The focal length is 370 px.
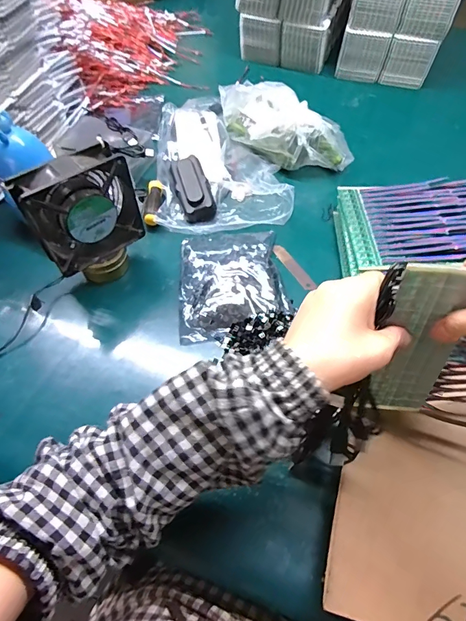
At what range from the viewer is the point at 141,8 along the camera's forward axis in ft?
3.048

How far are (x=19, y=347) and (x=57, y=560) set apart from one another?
0.299 metres

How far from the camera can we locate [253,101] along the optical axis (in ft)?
2.054

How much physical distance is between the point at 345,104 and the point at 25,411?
2.552 feet

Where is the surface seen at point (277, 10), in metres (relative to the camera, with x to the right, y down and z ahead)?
(0.092, -0.599, 0.790)

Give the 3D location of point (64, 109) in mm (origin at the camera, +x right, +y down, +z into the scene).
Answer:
(-309, -367, 736)

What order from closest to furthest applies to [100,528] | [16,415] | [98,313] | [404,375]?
1. [100,528]
2. [404,375]
3. [16,415]
4. [98,313]

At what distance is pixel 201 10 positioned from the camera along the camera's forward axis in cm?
111.6

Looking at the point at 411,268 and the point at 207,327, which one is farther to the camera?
the point at 207,327

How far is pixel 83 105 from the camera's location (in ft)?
2.478

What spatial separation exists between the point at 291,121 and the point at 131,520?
1.972ft

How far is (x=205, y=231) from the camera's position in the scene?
578mm

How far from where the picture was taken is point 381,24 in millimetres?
747

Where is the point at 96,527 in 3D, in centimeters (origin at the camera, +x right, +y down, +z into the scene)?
(-8.9, 14.2, 24.0)

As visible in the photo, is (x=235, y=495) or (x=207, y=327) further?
(x=207, y=327)

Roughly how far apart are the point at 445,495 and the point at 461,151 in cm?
74.6

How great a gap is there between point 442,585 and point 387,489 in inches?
3.14

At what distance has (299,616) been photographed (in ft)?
1.071

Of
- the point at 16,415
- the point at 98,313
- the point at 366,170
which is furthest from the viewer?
the point at 366,170

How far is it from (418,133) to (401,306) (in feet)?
2.162

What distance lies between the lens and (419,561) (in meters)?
0.295

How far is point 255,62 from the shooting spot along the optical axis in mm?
868

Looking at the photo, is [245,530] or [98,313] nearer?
[245,530]
